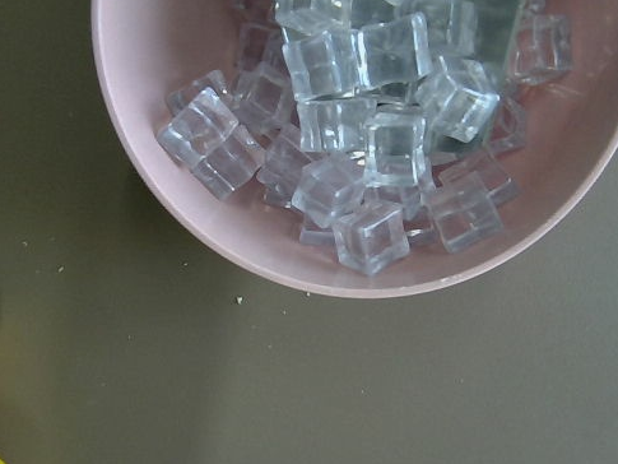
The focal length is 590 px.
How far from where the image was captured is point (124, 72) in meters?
0.229

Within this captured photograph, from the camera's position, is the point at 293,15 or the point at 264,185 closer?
the point at 293,15

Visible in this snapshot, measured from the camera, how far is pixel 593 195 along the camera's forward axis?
31.4 cm

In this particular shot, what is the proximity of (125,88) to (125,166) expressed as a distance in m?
0.094

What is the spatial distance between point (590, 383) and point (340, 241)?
0.587 ft

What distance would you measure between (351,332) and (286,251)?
9.0cm

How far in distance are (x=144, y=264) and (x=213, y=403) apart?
0.282 feet

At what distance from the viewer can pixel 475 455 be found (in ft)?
1.067

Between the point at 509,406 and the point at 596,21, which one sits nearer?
the point at 596,21

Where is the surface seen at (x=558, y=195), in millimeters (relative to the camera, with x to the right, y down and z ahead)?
(94, -14, 224)

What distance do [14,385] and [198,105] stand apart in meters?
0.202

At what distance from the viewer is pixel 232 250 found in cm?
22.2

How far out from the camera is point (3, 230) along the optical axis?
0.319m

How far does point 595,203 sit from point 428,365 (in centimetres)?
12.3

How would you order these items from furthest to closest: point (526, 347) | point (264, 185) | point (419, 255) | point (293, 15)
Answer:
point (526, 347) > point (264, 185) > point (419, 255) > point (293, 15)

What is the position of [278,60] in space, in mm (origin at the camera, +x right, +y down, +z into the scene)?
(-13, -74, 258)

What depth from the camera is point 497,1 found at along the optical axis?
22.0cm

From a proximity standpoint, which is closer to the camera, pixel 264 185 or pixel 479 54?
pixel 479 54

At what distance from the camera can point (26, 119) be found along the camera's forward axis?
314 mm

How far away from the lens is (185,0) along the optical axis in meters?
0.265

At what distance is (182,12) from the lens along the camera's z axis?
266mm

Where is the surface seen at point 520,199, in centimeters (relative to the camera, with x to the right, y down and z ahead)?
(8.7, -1.3, 24.5)

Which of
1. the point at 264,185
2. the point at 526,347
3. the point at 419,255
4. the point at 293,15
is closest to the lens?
the point at 293,15
